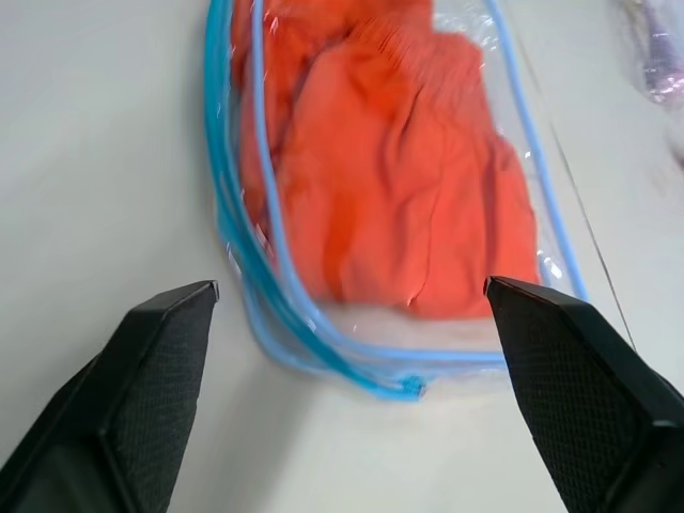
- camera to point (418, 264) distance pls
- Approximately 17.6 cm.
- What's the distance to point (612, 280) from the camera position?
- Approximately 31.2 cm.
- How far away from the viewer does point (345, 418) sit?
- Approximately 16.6 cm.
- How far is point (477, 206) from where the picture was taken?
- Approximately 21.4 cm.
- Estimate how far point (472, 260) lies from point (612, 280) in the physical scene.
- Approximately 18.5 cm.
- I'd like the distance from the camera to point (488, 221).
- Approximately 21.2 cm.
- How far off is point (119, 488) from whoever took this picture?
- Approximately 5.9 cm.
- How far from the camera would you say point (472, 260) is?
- Approximately 19.7 cm.
